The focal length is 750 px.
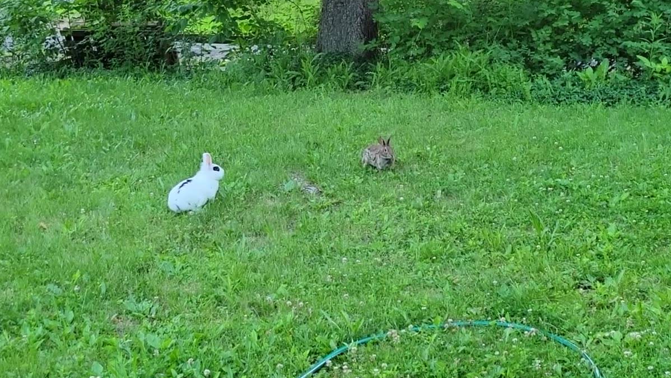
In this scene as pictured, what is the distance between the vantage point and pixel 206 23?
30.9 feet

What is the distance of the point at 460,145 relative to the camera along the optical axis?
18.1 feet

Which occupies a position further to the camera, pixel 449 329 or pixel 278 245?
pixel 278 245

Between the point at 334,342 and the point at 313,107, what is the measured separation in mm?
3986

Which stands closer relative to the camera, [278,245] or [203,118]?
[278,245]

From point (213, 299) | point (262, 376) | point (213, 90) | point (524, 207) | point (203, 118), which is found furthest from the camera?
point (213, 90)

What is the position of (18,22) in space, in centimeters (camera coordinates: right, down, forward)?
(-374, -196, 881)

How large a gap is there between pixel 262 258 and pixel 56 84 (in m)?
4.83

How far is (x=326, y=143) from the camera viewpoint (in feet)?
18.4

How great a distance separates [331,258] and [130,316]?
3.40ft

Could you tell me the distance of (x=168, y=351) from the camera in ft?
9.63

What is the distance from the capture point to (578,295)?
333 cm

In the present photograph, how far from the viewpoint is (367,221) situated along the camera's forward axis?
4.23 meters

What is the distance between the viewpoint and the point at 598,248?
12.3 ft

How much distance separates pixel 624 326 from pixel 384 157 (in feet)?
7.30

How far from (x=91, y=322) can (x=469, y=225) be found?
205 centimetres

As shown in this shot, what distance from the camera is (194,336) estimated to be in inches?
120

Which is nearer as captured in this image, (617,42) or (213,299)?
(213,299)

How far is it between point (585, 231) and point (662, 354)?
3.80 feet

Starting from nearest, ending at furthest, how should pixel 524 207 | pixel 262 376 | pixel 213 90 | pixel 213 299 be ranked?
pixel 262 376
pixel 213 299
pixel 524 207
pixel 213 90

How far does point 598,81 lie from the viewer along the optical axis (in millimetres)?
6933

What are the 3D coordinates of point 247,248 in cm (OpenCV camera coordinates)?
(-46, 31, 393)

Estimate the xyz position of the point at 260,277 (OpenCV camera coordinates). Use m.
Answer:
(-0.36, 0.42, 3.58)
